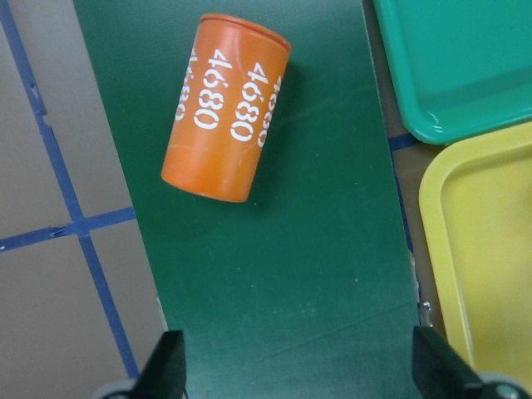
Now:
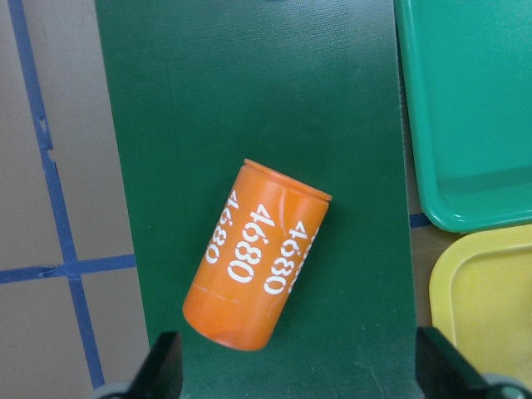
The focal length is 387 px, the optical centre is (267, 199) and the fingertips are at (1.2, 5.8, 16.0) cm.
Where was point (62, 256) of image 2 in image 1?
[69, 215]
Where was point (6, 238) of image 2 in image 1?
[16, 205]
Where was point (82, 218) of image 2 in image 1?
[83, 176]
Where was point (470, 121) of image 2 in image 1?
[445, 33]
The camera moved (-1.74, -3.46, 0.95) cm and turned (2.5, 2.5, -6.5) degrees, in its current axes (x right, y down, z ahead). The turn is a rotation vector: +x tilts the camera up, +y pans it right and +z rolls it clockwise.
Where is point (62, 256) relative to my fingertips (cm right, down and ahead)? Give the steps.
In image 1: (69, 215)
Lens distortion: small
With the camera's turn undone = (69, 215) rotated by (-2.5, -2.5, 6.5) degrees = (45, 208)
Disparity in y = 208 - 256 = -48 px
Pixels from centre = 208 - 199 = 9 px
Depth = (focal length * move down - pixels from centre * move ahead) / disparity = (387 * (-3.46) - 9 * 0.95) / (-48) = (-1339.02 - 8.55) / (-48) = -1347.57 / (-48) = 28.1 cm
Right of the camera = (x - centre x) * depth / focal length = (62 - 267) * 28.1 / 387 = -14.9 cm
Down from the camera = (y - centre y) * depth / focal length = (256 - 199) * 28.1 / 387 = 4.1 cm
Offset = (right, down, depth) - fingertips = (-14.9, 4.1, 28.1) - (1.2, 5.8, 16.0) = (-16.1, -1.7, 12.1) cm
If I closed now, would that point be between the fingertips? no
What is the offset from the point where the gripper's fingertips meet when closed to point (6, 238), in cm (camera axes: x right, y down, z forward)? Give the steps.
In image 1: (16, 205)
Lens distortion: small
With the camera's turn undone = (16, 205) rotated by (-2.5, -2.5, 6.5) degrees = (-9, 192)
Disparity in y = 192 - 238 = -46 px
Pixels from centre = 192 - 199 = -7 px
Depth = (focal length * move down - pixels from centre * move ahead) / disparity = (387 * (-3.46) - (-7) * 0.95) / (-46) = (-1339.02 - (-6.65)) / (-46) = -1332.37 / (-46) = 29.0 cm
Right of the camera = (x - centre x) * depth / focal length = (6 - 267) * 29.0 / 387 = -19.6 cm
Down from the camera = (y - centre y) * depth / focal length = (238 - 199) * 29.0 / 387 = 2.9 cm
Offset = (right, down, depth) - fingertips = (-19.6, 2.9, 29.0) - (1.2, 5.8, 16.0) = (-20.8, -2.9, 13.0) cm
If I closed now, would that point be between the fingertips? no
